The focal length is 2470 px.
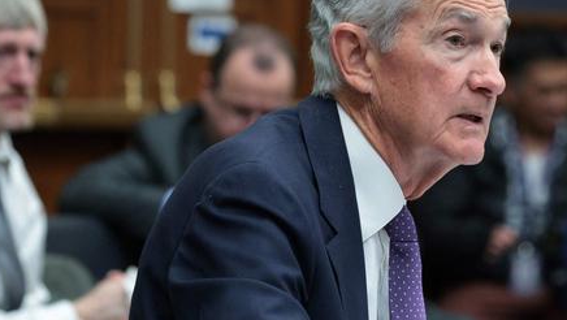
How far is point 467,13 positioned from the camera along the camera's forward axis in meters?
3.25

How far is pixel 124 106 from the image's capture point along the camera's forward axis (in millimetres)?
9582

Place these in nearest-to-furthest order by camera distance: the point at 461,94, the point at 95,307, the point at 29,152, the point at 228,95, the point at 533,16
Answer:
the point at 461,94, the point at 95,307, the point at 228,95, the point at 29,152, the point at 533,16

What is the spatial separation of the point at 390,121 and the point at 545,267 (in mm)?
5087

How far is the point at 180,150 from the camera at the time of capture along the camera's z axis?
7.58 m

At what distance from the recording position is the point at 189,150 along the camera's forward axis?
764 centimetres

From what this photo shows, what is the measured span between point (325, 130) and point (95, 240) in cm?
378

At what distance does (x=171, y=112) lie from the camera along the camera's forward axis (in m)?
7.82

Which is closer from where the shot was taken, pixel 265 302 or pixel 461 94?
pixel 265 302

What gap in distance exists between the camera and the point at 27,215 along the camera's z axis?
243 inches

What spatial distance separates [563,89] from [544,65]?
0.36ft

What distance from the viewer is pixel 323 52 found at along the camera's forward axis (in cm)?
342

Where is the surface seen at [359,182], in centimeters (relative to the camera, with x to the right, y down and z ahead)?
(10, 3, 325)

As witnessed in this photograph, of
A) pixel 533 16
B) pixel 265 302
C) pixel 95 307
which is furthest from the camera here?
pixel 533 16

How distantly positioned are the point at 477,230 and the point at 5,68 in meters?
2.41

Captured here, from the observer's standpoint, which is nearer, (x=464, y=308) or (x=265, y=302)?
(x=265, y=302)

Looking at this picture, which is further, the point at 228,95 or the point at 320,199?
the point at 228,95

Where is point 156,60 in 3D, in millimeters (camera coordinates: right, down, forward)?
(-502, -394, 9793)

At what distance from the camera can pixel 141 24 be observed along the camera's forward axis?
974cm

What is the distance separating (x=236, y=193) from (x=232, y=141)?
18 cm

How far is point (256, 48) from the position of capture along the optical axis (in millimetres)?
7582

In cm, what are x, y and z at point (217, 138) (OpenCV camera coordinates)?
(-20, -7, 753)

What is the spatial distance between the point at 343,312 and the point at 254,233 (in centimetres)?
21
